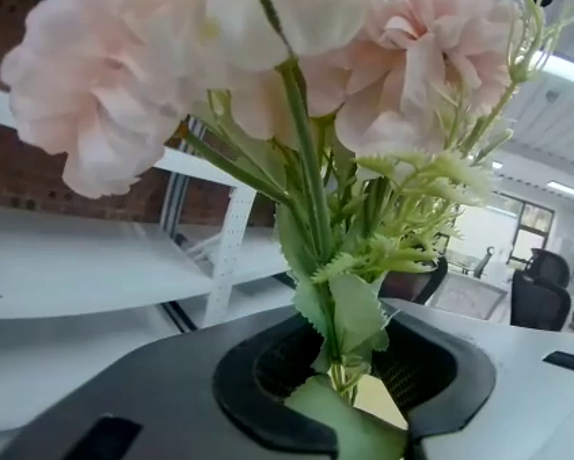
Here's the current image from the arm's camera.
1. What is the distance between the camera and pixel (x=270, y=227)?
approximately 1.89 metres
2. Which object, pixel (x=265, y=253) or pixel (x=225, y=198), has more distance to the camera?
pixel (x=225, y=198)
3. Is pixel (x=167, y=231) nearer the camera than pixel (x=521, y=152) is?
yes
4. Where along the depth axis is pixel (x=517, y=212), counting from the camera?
approximately 2.79 metres
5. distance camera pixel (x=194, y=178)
approximately 1.26 metres
